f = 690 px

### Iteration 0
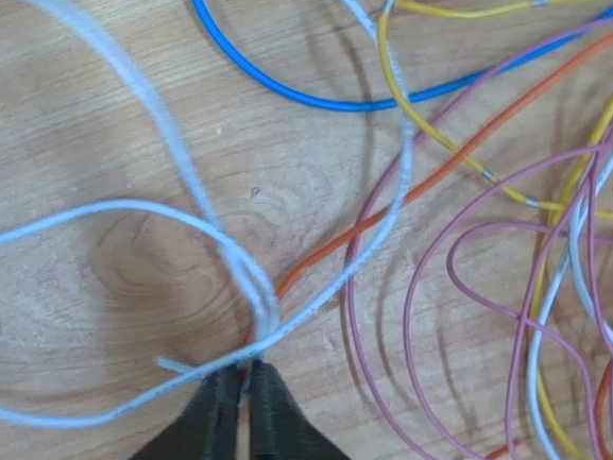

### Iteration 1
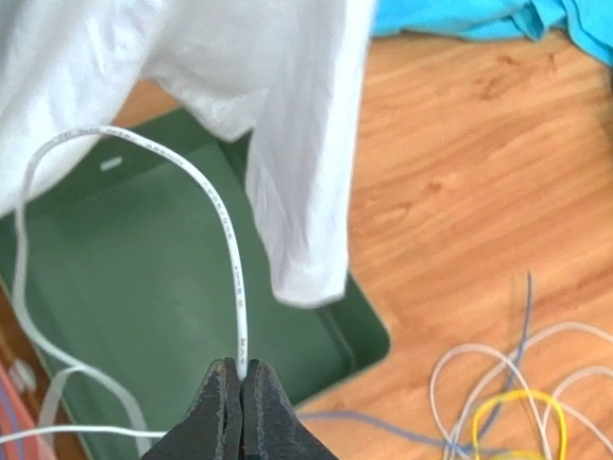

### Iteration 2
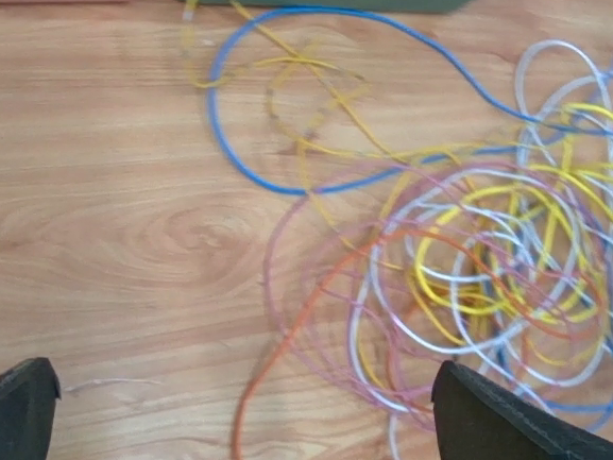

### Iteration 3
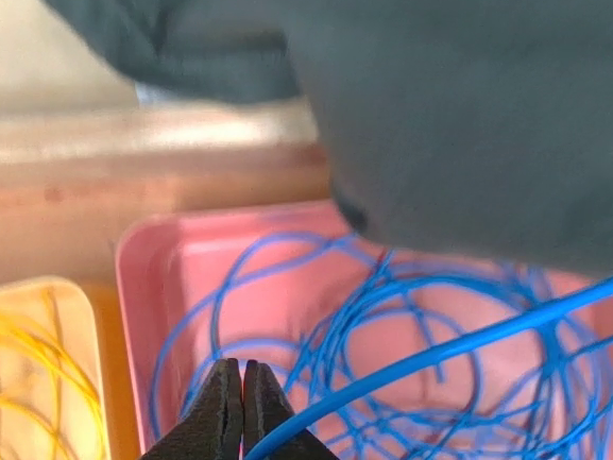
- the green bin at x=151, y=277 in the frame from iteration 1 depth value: 17.6 in
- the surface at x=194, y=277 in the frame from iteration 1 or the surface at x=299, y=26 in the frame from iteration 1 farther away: The surface at x=194, y=277 in the frame from iteration 1
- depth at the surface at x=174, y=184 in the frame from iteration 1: 18.8 in
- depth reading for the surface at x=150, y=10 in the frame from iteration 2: 11.4 in
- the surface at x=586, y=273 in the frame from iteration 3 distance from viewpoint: 5.9 in
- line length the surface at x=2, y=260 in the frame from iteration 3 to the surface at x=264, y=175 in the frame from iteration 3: 4.7 in
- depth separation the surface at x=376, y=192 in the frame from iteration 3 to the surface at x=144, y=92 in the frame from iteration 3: 2.9 in
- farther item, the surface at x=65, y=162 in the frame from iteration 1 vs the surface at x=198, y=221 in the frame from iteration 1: The surface at x=198, y=221 in the frame from iteration 1
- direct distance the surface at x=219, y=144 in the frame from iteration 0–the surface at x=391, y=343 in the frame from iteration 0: 2.3 in
